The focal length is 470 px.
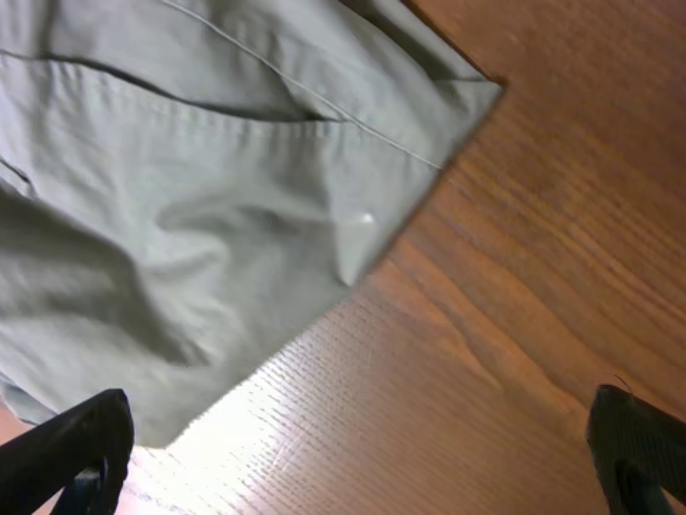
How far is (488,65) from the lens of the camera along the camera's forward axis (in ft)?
0.718

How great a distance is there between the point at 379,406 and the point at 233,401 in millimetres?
84

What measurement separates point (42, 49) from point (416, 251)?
22.5cm

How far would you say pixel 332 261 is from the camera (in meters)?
0.244

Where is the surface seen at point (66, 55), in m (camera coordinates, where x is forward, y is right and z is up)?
(0.248, -0.147, 0.108)

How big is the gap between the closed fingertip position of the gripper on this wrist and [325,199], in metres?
0.158

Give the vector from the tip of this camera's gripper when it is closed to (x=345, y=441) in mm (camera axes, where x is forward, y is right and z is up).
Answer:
(167, -1, -69)

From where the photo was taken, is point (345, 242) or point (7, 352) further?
point (7, 352)

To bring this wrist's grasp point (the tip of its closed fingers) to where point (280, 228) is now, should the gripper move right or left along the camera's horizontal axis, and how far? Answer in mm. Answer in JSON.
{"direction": "left", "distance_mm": 35}

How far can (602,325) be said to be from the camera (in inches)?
9.09

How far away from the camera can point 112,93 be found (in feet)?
0.804

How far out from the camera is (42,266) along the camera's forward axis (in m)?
0.263

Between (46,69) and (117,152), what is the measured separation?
57 millimetres

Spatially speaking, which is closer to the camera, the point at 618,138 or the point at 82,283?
the point at 618,138

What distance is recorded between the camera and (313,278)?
247 millimetres

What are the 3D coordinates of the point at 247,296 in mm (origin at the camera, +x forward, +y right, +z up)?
(249, -50, -21)

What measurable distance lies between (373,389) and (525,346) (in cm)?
8.4

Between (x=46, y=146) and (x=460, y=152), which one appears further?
(x=46, y=146)

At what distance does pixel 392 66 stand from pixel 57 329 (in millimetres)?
229

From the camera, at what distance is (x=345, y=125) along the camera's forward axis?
231 millimetres

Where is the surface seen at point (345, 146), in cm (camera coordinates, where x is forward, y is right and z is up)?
(23.3, 0.1, 5.6)

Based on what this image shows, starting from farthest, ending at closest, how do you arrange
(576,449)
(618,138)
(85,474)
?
(576,449) > (618,138) > (85,474)

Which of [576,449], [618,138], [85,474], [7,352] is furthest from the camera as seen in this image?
[7,352]

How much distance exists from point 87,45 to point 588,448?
0.341 meters

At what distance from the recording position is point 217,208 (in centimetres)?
24.7

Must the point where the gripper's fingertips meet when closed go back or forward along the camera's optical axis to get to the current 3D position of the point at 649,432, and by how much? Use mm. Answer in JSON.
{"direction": "back", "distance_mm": 20}

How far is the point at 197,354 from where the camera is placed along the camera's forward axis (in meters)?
0.261
